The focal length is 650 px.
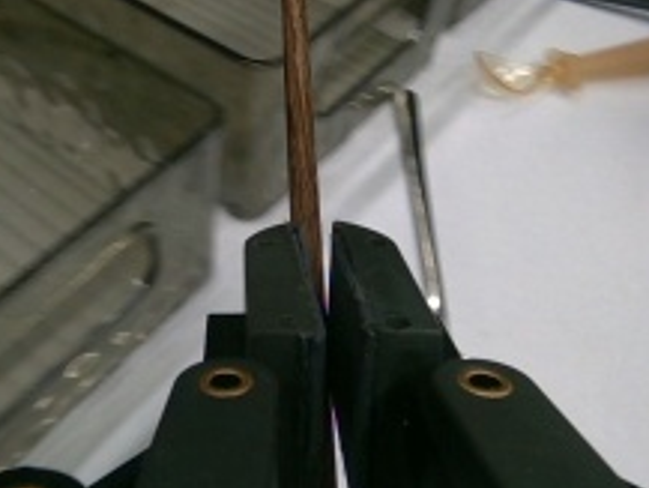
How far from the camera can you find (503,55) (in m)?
0.353

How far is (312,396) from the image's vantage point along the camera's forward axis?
0.264ft

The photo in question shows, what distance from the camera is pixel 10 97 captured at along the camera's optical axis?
0.258 m

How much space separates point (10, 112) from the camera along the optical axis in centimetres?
26.8

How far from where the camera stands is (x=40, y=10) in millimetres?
206

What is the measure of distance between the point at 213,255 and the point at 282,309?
0.154m

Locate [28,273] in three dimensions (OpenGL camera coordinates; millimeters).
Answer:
(-68, -7, -143)

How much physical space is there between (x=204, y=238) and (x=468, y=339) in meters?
0.102

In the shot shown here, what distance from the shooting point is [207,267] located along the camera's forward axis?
0.771 ft

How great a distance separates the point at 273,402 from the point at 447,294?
0.627 ft

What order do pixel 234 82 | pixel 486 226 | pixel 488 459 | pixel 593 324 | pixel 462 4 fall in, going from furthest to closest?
pixel 462 4 → pixel 486 226 → pixel 593 324 → pixel 234 82 → pixel 488 459

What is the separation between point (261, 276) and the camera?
0.092m

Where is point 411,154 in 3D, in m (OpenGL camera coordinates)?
(0.038, 0.040, -0.295)

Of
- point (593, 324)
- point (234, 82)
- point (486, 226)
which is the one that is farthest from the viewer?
point (486, 226)

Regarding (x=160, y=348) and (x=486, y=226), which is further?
(x=486, y=226)

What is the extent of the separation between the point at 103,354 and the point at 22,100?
122 millimetres

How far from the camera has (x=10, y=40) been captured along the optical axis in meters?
0.229

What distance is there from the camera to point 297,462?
0.081 metres

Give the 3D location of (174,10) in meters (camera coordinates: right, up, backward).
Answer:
(-0.080, 0.125, -0.339)

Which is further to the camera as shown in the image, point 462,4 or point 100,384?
point 462,4

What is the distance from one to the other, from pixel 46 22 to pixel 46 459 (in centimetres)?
14.2

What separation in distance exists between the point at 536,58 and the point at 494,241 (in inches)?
5.28

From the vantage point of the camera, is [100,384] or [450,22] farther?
[450,22]
